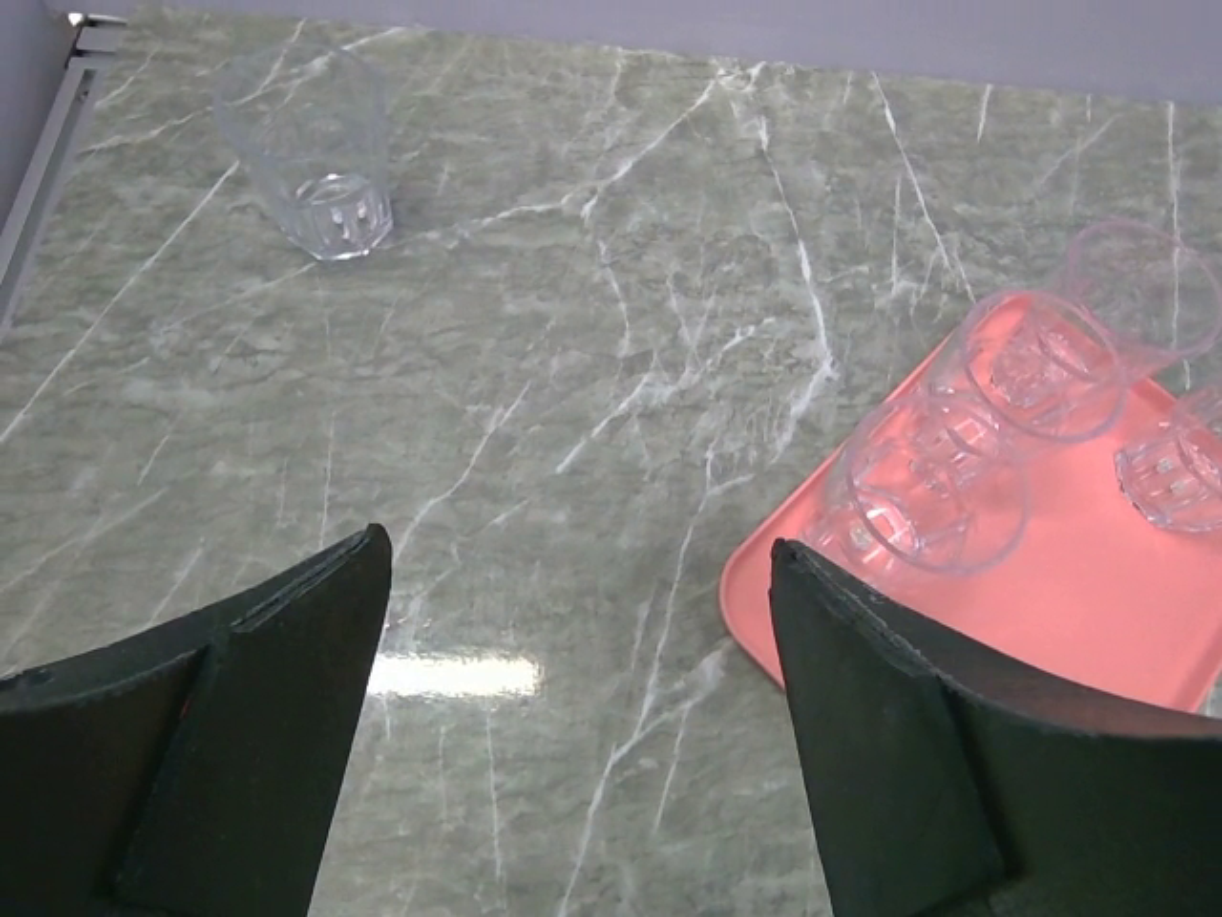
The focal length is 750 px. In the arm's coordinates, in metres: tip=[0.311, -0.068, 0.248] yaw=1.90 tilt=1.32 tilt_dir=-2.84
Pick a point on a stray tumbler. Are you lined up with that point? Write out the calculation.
Stray tumbler: at (316, 153)
Going straight down, the gripper lands at: (542, 704)
Gap right in the picture ≈ -0.163 m
Gap up in the picture ≈ 0.331 m
Picture right, in the arm's axes = (cos(yaw), sin(yaw)) = (cos(1.90), sin(1.90)) = (-0.323, 0.946)
Picture up, in the arm's axes = (-sin(yaw), cos(yaw)) = (-0.946, -0.323)
Move = gap right × picture right + gap up × picture up = -0.163 × (-0.323, 0.946) + 0.331 × (-0.946, -0.323) = (-0.260, -0.261) m
Goal = tip + move = (0.311, -0.068) + (-0.260, -0.261) = (0.051, -0.329) m
Distance to move = √((-0.260)² + (-0.261)²) = 0.368 m
Lined up (within 0.02 m)? 0.368 ≥ 0.02, so no
